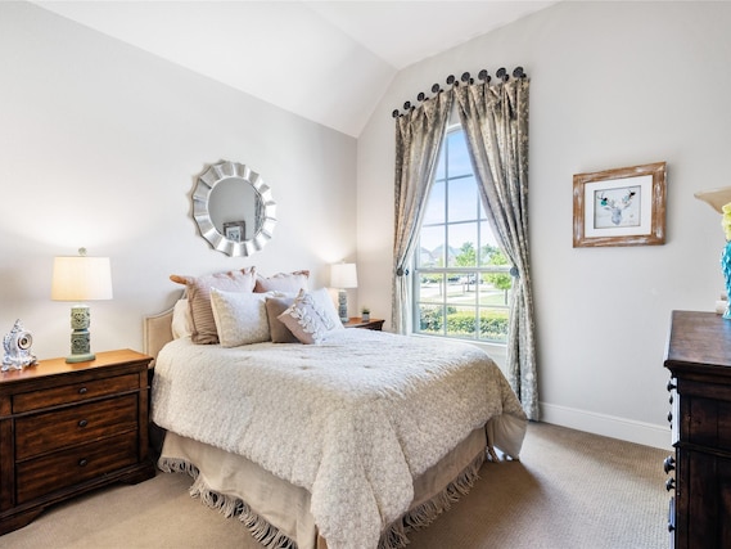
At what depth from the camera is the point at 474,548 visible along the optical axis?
1678mm

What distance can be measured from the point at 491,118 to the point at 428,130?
2.14ft

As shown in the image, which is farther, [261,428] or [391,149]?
[391,149]

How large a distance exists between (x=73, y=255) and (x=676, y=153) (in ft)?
13.1

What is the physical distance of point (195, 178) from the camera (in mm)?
3023

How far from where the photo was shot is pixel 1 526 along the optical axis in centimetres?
179

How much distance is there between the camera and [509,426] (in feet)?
7.97

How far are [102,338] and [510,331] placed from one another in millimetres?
3044

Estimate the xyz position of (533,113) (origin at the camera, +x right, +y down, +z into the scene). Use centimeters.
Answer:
(138, -132, 315)

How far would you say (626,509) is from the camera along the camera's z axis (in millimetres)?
1940

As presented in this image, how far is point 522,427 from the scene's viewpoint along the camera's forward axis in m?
2.41

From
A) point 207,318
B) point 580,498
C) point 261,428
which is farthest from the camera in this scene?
point 207,318

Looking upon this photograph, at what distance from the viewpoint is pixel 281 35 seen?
3.15 m

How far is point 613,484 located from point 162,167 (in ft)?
11.7

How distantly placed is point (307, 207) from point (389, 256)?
40.3 inches

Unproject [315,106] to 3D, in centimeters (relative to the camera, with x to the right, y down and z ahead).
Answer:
(-50, -170, 386)

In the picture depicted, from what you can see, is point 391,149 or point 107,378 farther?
point 391,149

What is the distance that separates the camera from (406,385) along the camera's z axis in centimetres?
175

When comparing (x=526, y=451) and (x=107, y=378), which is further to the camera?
(x=526, y=451)

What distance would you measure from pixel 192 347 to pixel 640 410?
10.2ft

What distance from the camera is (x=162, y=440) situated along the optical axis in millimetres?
2576

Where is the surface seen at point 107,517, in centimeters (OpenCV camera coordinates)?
(-129, 121, 191)

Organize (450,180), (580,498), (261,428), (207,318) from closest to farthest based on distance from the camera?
(261,428), (580,498), (207,318), (450,180)
